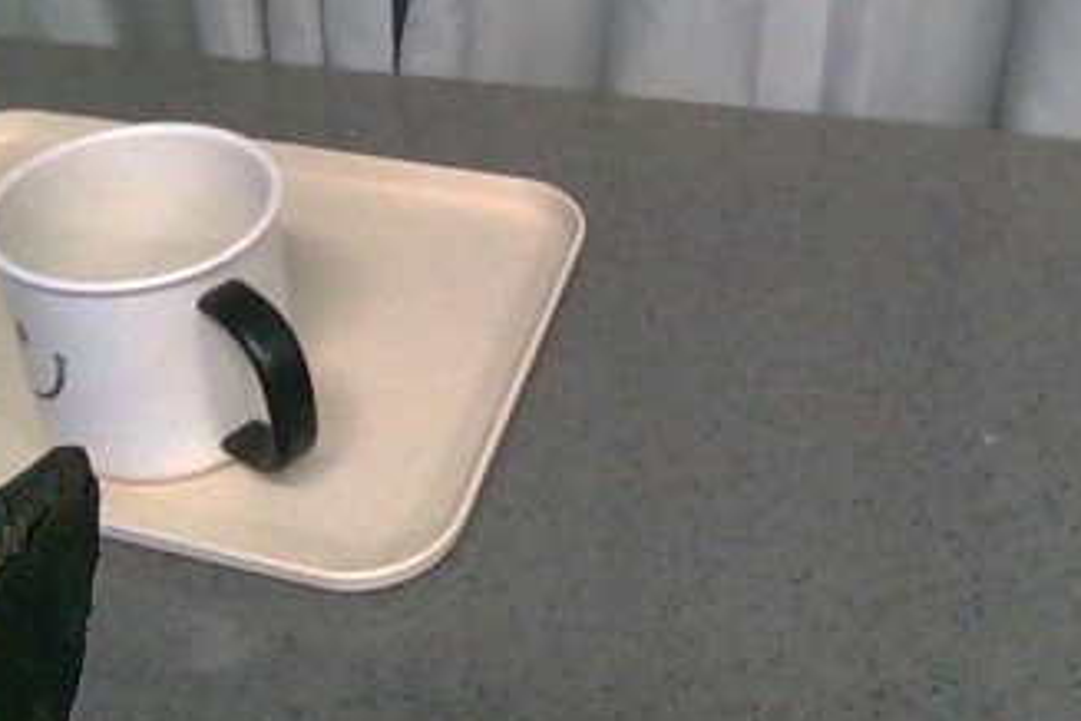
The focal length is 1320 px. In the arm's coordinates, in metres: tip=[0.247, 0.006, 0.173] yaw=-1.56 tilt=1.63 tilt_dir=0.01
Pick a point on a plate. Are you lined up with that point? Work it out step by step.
Plate: at (438, 348)
Spot straight below the gripper: below the picture
Gap right in the picture ~ -0.049 m
Gap up in the picture ~ 0.344 m
Picture right, in the arm's axes = (cos(yaw), sin(yaw)) = (cos(-1.56), sin(-1.56)) = (0.011, -1.000)
Picture up, in the arm's axes = (-sin(yaw), cos(yaw)) = (1.000, 0.011)
Move = gap right * picture right + gap up * picture up = -0.049 * (0.011, -1.000) + 0.344 * (1.000, 0.011) = (0.343, 0.053) m
Target = tip + move = (0.247, 0.006) + (0.343, 0.053) = (0.590, 0.059) m
Length of the move = sqrt(0.343**2 + 0.053**2) = 0.347 m
Lined up (within 0.02 m)? 0.347 >= 0.02, so no
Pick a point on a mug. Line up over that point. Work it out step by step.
Mug: at (130, 286)
Spot straight below the gripper: below the picture
Gap right in the picture ~ -0.132 m
Gap up in the picture ~ 0.260 m
Picture right, in the arm's axes = (cos(yaw), sin(yaw)) = (cos(-1.56), sin(-1.56)) = (0.011, -1.000)
Picture up, in the arm's axes = (-sin(yaw), cos(yaw)) = (1.000, 0.011)
Move = gap right * picture right + gap up * picture up = -0.132 * (0.011, -1.000) + 0.260 * (1.000, 0.011) = (0.259, 0.135) m
Target = tip + move = (0.247, 0.006) + (0.259, 0.135) = (0.506, 0.141) m
Length of the move = sqrt(0.259**2 + 0.135**2) = 0.292 m
Lined up already (within 0.02 m)? 0.292 >= 0.02, so no
